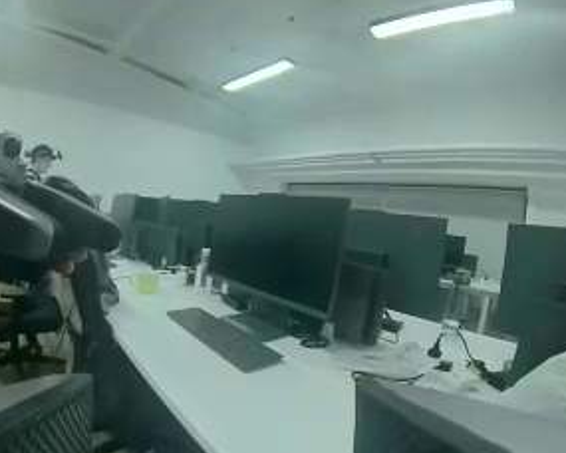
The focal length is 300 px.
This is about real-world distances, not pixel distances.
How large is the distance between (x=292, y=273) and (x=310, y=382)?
0.31 metres

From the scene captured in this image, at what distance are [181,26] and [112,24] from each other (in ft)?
2.98

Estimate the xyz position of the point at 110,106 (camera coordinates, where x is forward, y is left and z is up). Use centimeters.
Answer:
(363.0, 239.5, 176.2)

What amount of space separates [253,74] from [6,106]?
3.13 m

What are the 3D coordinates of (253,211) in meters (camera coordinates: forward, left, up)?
(1.000, 0.098, 0.050)

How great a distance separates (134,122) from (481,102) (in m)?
4.47

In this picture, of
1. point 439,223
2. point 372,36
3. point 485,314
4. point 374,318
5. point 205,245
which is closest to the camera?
point 374,318

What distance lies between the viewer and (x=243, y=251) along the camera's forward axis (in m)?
1.00

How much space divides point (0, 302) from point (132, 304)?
3.000ft

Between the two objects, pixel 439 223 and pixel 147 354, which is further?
pixel 439 223

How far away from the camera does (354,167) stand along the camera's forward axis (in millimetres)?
4096

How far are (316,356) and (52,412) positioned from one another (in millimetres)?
839

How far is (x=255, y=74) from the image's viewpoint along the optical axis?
3378mm

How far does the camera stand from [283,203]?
92.4cm

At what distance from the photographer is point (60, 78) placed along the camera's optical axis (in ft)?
10.08

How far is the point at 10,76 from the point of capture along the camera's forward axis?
2.56 metres

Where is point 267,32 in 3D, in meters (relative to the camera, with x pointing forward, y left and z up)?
(3.358, 0.112, 2.387)

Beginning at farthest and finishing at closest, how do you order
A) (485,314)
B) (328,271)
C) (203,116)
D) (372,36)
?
(203,116) → (372,36) → (485,314) → (328,271)

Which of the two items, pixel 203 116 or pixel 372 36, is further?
pixel 203 116

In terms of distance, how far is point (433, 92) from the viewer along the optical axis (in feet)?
11.26

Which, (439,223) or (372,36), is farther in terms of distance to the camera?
(372,36)

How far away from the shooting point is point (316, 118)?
4491 mm

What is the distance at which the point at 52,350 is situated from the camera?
1510mm
